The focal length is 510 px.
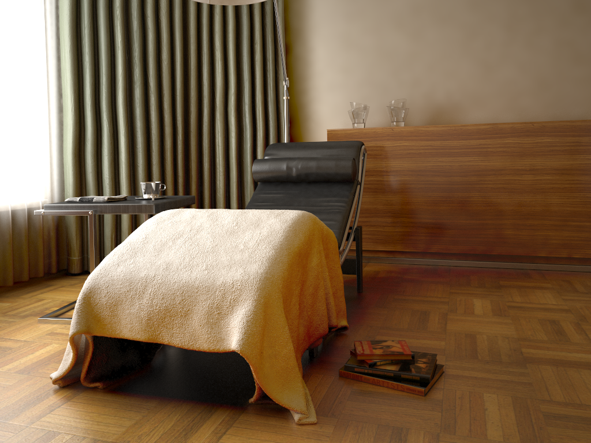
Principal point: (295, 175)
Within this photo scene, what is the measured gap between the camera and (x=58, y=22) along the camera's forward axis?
3.15 m

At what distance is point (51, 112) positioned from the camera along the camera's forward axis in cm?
306

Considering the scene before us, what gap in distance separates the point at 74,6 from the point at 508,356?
2971 millimetres

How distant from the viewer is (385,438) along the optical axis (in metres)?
1.26

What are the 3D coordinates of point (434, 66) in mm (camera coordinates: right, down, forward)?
(997, -780, 3646)

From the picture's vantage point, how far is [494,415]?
1367 millimetres

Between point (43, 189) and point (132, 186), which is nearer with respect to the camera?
point (43, 189)

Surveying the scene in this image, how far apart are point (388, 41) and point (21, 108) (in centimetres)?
246

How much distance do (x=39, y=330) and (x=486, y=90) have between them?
10.0 feet

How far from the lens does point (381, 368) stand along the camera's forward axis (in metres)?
1.58

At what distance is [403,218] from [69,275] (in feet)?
7.02

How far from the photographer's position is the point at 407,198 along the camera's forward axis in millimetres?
3303

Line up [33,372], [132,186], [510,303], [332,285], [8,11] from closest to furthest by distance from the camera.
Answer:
[33,372] → [332,285] → [510,303] → [8,11] → [132,186]

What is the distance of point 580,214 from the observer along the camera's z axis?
3002 millimetres

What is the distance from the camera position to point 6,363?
5.86ft

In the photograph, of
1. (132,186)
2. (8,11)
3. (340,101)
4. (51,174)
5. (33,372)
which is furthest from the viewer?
(340,101)

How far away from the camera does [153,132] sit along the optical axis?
3320 mm

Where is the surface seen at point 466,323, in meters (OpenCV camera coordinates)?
(0.71, 0.62, 2.12)

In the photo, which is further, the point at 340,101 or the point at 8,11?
the point at 340,101

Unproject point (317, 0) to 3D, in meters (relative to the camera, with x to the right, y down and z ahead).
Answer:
(0.17, -1.34, 3.89)

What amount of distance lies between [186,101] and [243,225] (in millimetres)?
2016

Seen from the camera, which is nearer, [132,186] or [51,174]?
[51,174]

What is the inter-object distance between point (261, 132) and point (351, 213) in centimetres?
133
